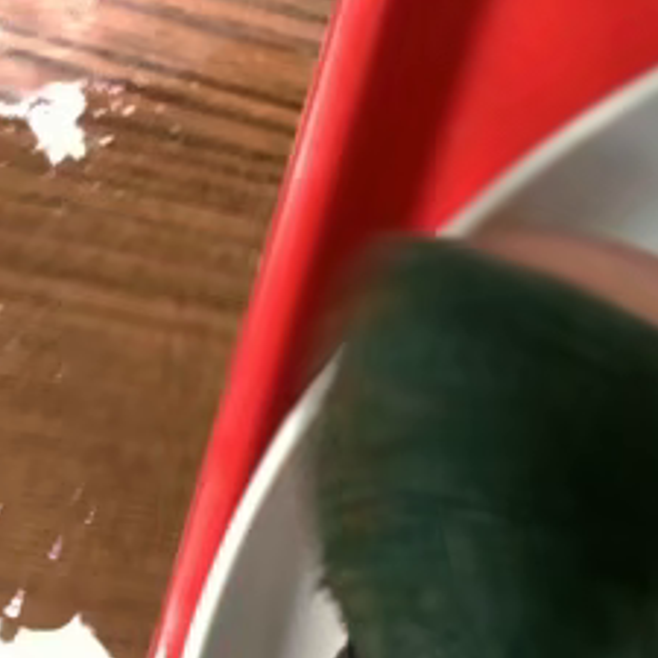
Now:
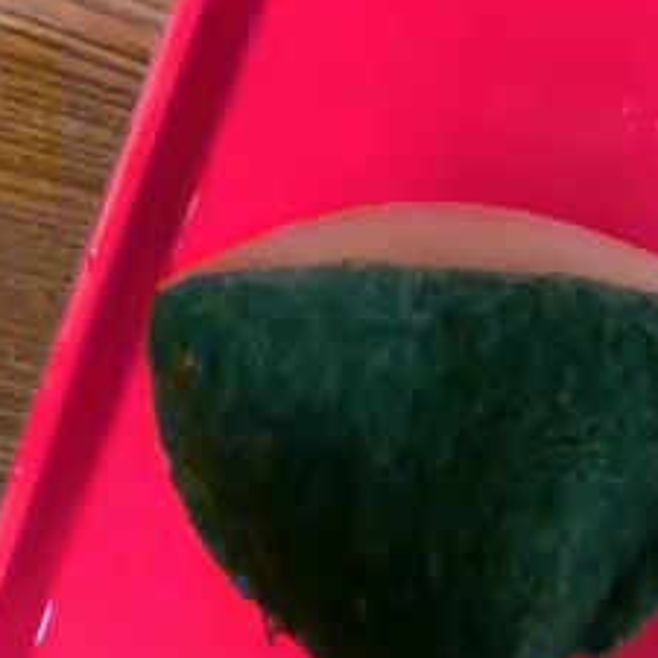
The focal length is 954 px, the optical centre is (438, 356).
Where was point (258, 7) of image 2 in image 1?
[476, 3]
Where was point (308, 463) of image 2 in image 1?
moved
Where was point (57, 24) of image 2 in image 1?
[171, 65]
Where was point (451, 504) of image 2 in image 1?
moved
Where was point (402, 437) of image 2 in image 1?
moved
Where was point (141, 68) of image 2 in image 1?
[299, 119]
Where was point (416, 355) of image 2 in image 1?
moved
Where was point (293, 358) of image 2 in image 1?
moved
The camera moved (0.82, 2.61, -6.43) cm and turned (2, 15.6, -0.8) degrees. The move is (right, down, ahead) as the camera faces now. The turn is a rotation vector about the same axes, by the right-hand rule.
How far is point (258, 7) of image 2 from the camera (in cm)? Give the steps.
In image 1: (476, 3)
Lens distortion: small
Without the rotation = (476, 3) rotated by (-2, -15.6, 0.8) degrees = (218, 31)
Disparity in x = 218 - 258 = -40 px
Pixels from centre = 218 - 438 = -220 px
Depth = (focal length * move right - pixels from centre * move ahead) / disparity = (954 * 0.82 - (-220) * (-6.43)) / (-40) = (782.28 - 1414.6) / (-40) = -632.32 / (-40) = 15.8 cm
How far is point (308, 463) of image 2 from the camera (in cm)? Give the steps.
In image 1: it moved, so can't triangulate
Depth ≈ 6.9 cm
